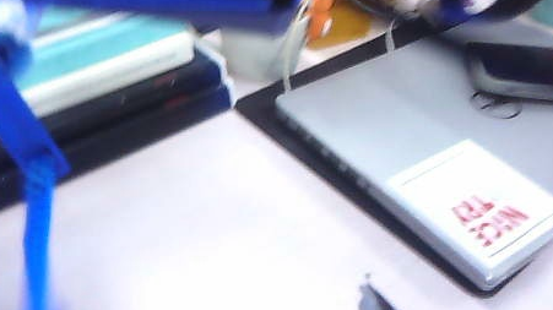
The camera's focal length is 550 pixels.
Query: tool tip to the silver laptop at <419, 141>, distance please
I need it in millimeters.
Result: 402 millimetres
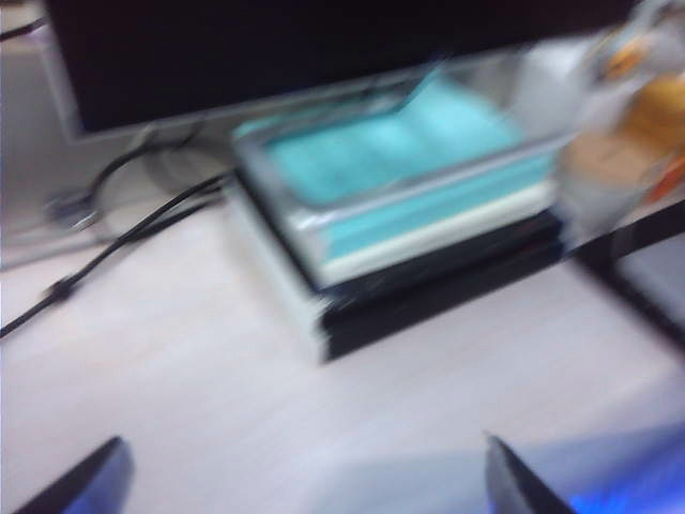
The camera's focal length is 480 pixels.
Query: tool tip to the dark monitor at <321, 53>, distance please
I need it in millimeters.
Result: 297 millimetres
